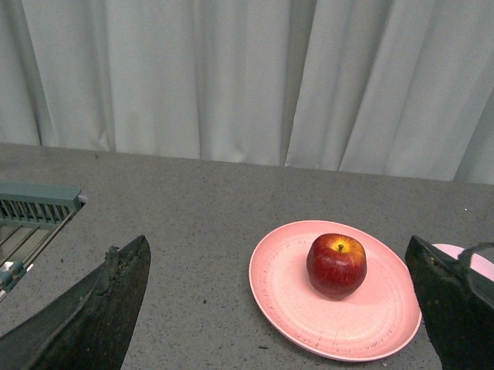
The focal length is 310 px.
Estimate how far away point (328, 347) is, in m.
0.357
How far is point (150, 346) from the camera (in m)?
0.354
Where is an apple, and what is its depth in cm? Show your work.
Location: (336, 262)
Edge pixels: (336, 233), (336, 299)
Span in pixels = 299 - 233 = 66 px
Actual span: about 8.4 cm
Distance = focal length * actual span / span in pixels = 310 * 8.4 / 66 = 39.5 cm
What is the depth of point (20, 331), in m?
0.062
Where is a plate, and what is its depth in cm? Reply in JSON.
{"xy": [366, 327], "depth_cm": 38.3}
